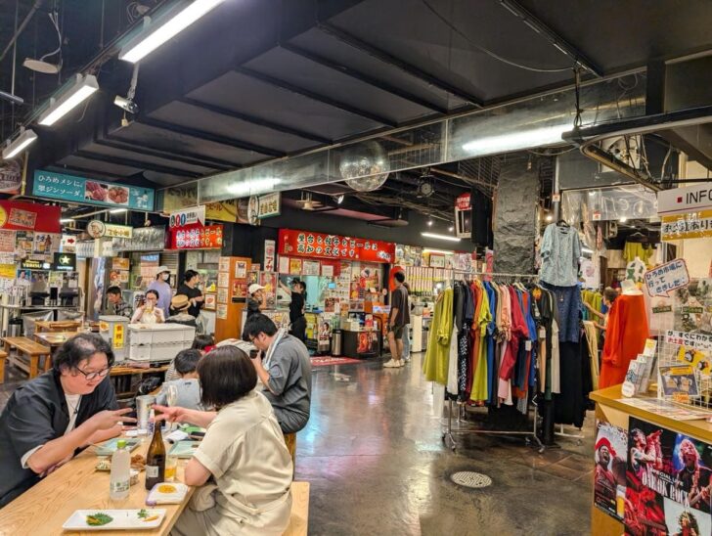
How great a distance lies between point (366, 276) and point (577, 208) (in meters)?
6.79

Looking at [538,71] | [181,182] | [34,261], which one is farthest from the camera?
[34,261]

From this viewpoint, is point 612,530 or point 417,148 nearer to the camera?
point 612,530

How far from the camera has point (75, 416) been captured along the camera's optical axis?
8.22 feet

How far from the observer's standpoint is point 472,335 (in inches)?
205

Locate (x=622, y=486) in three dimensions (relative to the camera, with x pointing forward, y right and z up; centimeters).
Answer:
(275, 156, -128)

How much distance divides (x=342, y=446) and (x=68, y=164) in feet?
21.1

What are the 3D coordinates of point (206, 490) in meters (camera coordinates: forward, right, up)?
(2.20, -0.70, -1.04)

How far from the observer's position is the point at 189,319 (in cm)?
665

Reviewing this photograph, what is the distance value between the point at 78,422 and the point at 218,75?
2.98 metres

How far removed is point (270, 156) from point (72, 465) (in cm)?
500

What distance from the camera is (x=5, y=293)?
10.4 meters

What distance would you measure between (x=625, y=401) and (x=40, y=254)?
462 inches

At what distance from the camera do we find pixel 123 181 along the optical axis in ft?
29.1

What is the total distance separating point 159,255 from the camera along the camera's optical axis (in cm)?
1340

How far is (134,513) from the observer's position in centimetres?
185

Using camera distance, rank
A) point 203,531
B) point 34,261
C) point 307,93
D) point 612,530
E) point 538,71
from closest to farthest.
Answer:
point 203,531 < point 612,530 < point 538,71 < point 307,93 < point 34,261

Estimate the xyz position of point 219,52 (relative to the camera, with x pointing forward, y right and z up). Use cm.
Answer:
(416, -121, 191)

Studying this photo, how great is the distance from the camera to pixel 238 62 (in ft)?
12.7

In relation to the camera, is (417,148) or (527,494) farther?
(417,148)

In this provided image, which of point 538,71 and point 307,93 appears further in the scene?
point 307,93

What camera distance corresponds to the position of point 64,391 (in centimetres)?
241

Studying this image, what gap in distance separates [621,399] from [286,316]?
7918 mm
